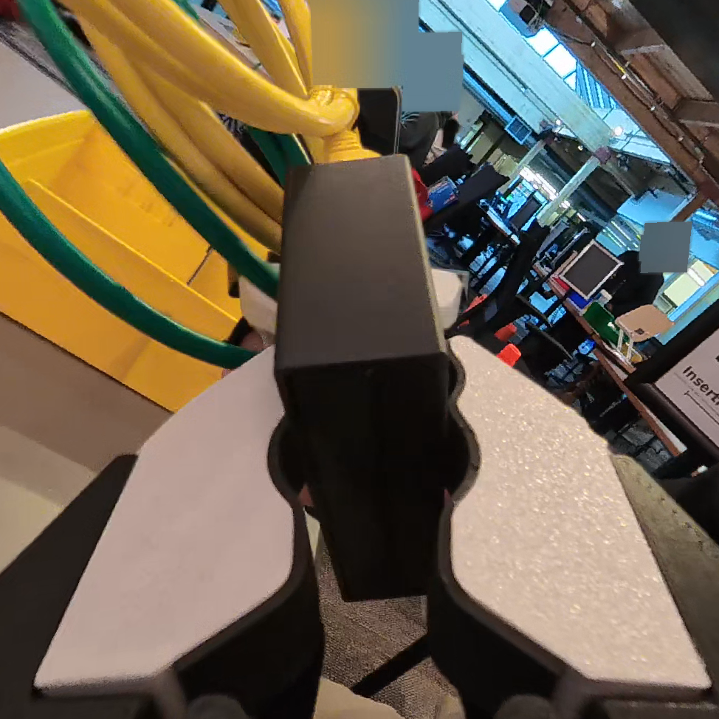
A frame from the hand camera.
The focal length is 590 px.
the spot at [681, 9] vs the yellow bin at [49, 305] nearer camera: yellow bin at [49, 305]
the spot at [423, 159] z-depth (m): 2.782
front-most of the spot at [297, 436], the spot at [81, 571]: spot at [81, 571]
